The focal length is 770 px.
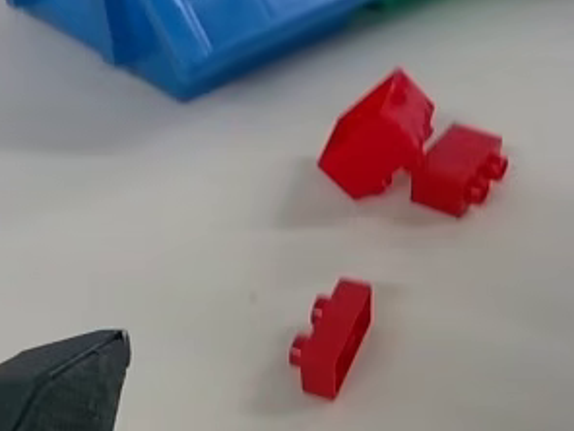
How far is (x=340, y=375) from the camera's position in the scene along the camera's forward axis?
7.79 inches

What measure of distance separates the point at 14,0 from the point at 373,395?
0.305 m

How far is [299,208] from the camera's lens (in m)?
0.269

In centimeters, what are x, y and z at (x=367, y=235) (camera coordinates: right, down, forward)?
(2.6, 0.7, 25.3)

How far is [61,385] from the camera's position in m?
0.078

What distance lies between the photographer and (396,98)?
0.848 ft

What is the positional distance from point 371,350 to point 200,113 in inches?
6.11

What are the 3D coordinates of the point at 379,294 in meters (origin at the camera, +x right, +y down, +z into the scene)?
(0.028, 0.024, 0.229)

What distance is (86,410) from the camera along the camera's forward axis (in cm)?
8.6

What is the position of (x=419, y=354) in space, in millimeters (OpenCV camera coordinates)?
(36, 38, 206)

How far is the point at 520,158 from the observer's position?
28.1 centimetres

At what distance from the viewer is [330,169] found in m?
0.266

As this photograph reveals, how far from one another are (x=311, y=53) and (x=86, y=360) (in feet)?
0.964

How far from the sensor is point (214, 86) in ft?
1.123

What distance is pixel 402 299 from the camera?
226 mm

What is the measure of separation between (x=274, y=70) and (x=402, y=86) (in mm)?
102
